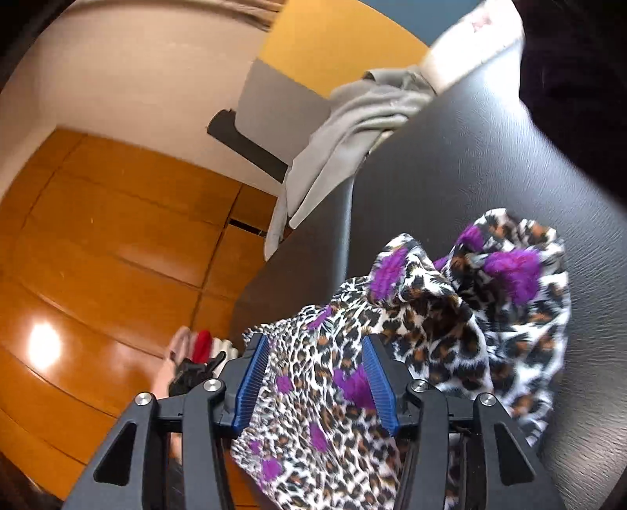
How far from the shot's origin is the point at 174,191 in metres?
1.199

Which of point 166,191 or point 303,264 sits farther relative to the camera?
point 166,191

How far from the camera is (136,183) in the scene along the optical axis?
3.533ft

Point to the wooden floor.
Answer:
[43,341]

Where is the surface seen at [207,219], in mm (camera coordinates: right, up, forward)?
(-595, 295, 1253)

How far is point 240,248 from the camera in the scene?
4.230 feet

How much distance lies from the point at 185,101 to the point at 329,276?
1305 millimetres

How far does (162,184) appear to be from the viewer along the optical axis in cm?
116.6

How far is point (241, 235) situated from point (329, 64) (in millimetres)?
998

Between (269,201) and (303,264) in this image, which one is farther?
(269,201)

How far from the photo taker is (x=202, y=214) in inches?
49.17

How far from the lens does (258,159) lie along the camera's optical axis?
3.428ft

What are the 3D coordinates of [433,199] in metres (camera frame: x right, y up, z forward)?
(0.109, 0.065, 0.191)

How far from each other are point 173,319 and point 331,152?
98.3 cm

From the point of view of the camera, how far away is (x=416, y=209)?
208mm

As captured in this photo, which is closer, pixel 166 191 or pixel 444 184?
pixel 444 184

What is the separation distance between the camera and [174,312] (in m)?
1.011

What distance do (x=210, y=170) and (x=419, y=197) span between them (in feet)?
4.947
